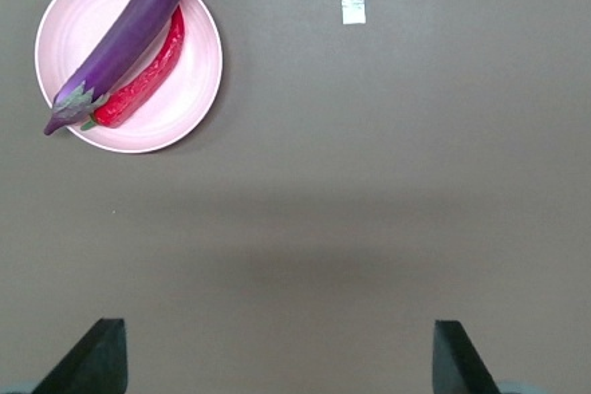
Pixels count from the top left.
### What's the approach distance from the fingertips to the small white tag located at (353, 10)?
Around 16.3 inches.

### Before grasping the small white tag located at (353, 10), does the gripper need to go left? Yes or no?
No.

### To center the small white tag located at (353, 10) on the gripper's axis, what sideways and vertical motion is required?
Right by 2.0 inches, up by 6.4 inches.

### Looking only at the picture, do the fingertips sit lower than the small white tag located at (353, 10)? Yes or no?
Yes.

